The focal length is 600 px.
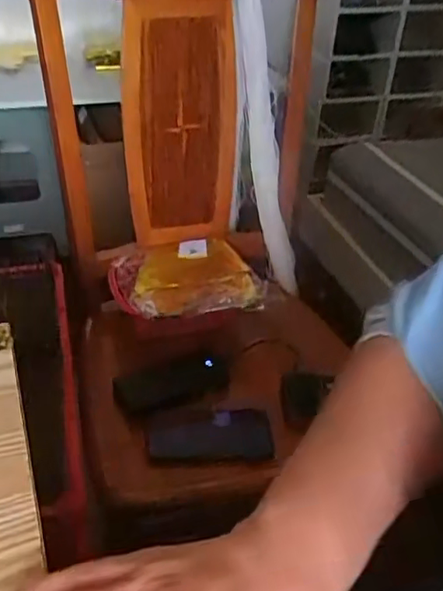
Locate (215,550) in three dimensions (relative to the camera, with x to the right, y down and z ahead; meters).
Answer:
(-0.003, 0.118, 0.282)

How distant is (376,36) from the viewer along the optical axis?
2.261 metres

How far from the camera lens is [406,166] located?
1346 millimetres

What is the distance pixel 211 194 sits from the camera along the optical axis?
1.225 metres

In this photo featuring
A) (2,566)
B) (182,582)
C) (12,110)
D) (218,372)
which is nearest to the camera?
(182,582)

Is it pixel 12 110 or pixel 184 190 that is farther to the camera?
pixel 12 110

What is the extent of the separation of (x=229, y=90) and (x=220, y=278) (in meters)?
0.361

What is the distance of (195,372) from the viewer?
2.930 feet

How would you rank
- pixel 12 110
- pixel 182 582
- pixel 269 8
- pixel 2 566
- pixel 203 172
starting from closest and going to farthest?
pixel 182 582, pixel 2 566, pixel 269 8, pixel 203 172, pixel 12 110

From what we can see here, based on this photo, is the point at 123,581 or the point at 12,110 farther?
the point at 12,110

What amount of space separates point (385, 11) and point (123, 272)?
5.969 feet

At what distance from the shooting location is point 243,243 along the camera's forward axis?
111.6cm

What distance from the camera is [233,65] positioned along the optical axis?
1045 mm

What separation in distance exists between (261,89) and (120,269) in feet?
1.469

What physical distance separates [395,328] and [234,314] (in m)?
0.543

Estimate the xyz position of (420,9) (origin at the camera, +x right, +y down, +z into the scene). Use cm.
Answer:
(77.6, -111.7, 236.4)

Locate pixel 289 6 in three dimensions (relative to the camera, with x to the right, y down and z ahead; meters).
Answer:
(0.125, -0.534, 1.103)

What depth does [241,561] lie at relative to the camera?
0.275 metres

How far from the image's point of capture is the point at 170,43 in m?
0.940

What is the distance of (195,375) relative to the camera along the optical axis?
2.929 feet

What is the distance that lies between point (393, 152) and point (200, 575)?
4.011 ft

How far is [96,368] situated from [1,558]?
1.843 feet

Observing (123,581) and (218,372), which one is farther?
(218,372)
